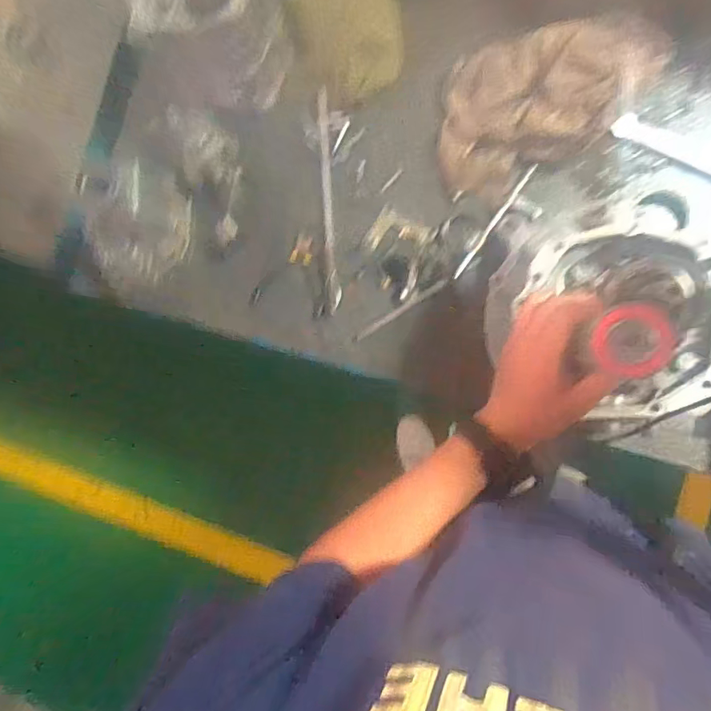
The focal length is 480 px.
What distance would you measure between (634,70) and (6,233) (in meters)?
1.049

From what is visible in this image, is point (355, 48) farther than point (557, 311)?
Yes

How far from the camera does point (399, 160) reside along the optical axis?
2.486ft

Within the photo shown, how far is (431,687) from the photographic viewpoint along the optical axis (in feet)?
0.819

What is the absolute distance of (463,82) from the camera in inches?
29.07

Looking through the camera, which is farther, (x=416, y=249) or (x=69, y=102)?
(x=69, y=102)

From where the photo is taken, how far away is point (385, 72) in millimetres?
752

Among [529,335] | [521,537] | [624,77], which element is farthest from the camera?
[624,77]

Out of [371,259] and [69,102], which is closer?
[371,259]

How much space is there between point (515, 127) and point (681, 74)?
0.797 feet

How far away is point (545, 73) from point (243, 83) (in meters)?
0.450

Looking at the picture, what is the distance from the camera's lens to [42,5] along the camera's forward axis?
770 mm

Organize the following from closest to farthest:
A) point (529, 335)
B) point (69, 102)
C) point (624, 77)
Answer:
point (529, 335) < point (624, 77) < point (69, 102)

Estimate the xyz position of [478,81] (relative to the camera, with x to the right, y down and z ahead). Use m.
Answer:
(0.186, -0.414, 0.730)

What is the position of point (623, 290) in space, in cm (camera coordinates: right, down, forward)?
(24.8, -6.0, 44.8)

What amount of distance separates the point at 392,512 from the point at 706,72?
0.796 m

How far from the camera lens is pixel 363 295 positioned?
75.2cm

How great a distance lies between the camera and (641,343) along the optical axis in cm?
32.0

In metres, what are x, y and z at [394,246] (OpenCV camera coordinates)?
(0.060, -0.169, 0.746)

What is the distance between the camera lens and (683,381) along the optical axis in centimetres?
51.7

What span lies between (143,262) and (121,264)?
0.033 m

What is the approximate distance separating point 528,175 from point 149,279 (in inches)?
23.75

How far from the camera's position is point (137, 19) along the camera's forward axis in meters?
0.641
